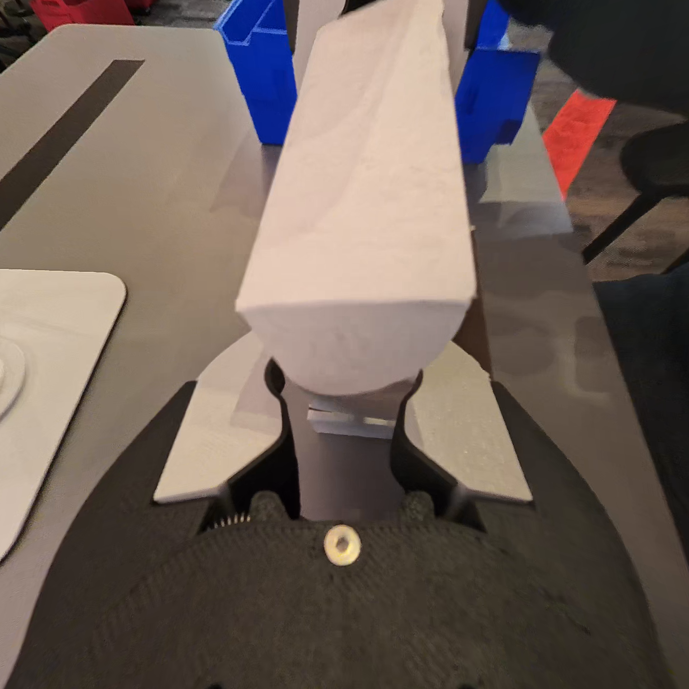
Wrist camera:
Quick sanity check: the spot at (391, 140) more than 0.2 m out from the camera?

nope

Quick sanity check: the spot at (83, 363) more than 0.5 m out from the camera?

nope

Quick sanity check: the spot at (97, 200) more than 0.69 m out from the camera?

nope

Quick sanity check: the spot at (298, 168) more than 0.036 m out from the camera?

yep

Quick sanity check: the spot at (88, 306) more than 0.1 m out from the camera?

yep

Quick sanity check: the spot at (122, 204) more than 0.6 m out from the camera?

nope

